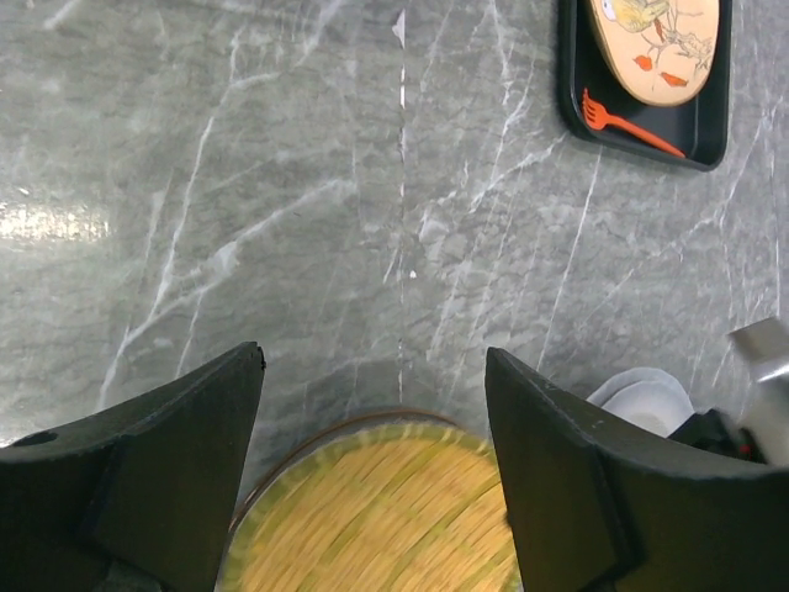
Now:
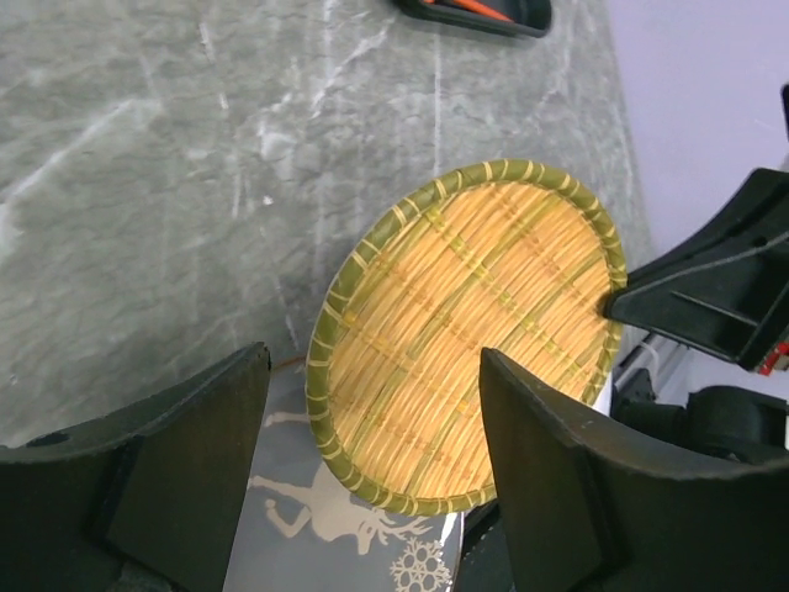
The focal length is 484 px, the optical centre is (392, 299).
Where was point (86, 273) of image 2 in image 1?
[269, 301]
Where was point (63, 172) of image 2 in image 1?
[277, 225]
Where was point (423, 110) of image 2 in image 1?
[568, 221]
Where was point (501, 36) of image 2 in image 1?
[663, 163]
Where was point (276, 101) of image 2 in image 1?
[443, 196]
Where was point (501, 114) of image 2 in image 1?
[644, 235]
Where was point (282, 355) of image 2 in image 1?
[385, 403]
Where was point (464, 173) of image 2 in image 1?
moved
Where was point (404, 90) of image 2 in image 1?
[555, 201]
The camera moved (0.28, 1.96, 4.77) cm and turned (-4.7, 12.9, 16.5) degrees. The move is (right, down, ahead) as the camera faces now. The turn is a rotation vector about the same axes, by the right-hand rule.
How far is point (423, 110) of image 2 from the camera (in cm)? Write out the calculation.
Same point in image 1: (568, 221)
Lens distortion: small
Without the rotation = (568, 221) rotated by (4.7, -12.9, -16.5) degrees = (422, 154)
Shift in y = 154 − 110 = 44 px
Pixels from centre = 154 − 299 = -145 px
Depth = (focal length × move down − pixels from centre × move ahead) / shift = (484 × 1.96 − (-145) × 4.77) / 44 = (948.64 − (-691.65)) / 44 = 1640.29 / 44 = 37.3 cm
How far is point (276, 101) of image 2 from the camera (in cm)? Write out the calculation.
Same point in image 1: (443, 196)
Lens distortion: small
Without the rotation = (443, 196) rotated by (4.7, -12.9, -16.5) degrees = (297, 158)
Shift in y = 158 − 101 = 57 px
Pixels from centre = 158 − 299 = -141 px
Depth = (focal length × move down − pixels from centre × move ahead) / shift = (484 × 1.96 − (-141) × 4.77) / 57 = (948.64 − (-672.57)) / 57 = 1621.21 / 57 = 28.4 cm
